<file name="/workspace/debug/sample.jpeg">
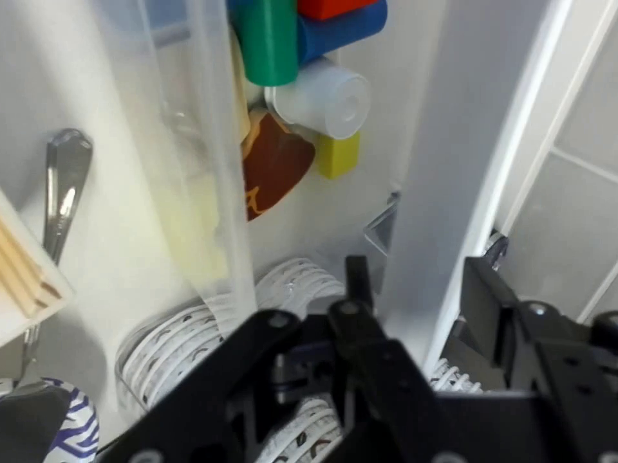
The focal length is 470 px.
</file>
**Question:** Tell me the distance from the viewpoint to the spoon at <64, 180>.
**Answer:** 8.5 inches.

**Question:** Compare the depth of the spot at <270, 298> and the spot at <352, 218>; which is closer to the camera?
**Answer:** The spot at <270, 298>.

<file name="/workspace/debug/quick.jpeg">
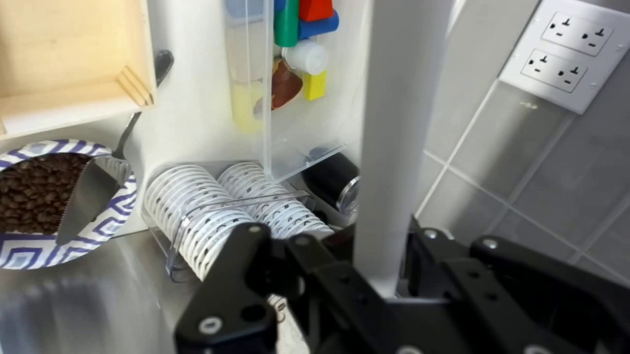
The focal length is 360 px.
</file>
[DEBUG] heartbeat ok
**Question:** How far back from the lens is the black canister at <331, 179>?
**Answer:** 23.9 inches.

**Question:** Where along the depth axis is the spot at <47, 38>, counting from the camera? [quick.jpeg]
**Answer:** 11.9 inches.

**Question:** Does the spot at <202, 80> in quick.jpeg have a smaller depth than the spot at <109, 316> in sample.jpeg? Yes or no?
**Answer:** No.

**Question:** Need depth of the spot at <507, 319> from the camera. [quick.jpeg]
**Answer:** 3.1 inches.

